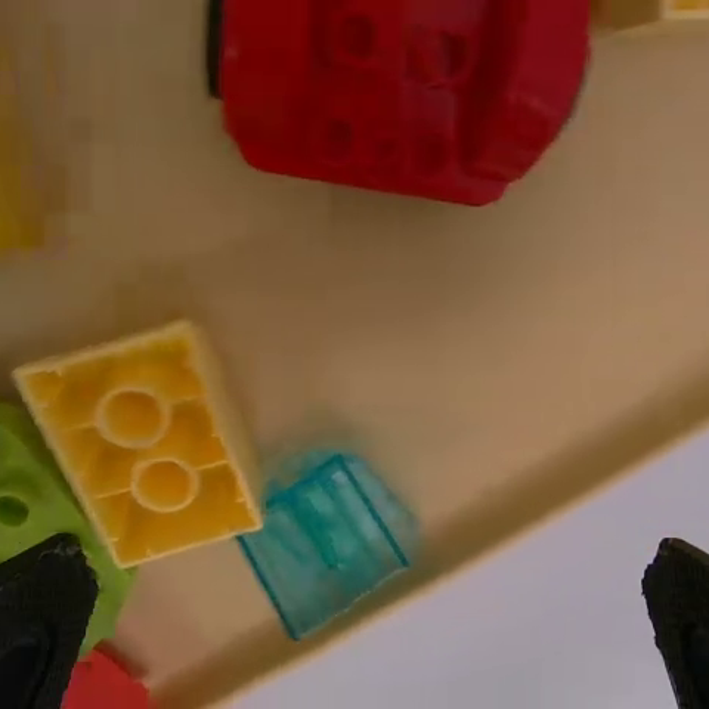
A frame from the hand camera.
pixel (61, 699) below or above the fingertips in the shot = below
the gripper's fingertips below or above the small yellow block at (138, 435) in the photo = below
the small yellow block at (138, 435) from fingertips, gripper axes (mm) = left: 44, up: 10 and forward: 24
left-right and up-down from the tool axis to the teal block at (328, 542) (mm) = left: 9 and down: 24
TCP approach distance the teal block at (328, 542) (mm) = 31
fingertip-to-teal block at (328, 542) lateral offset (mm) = left: 9
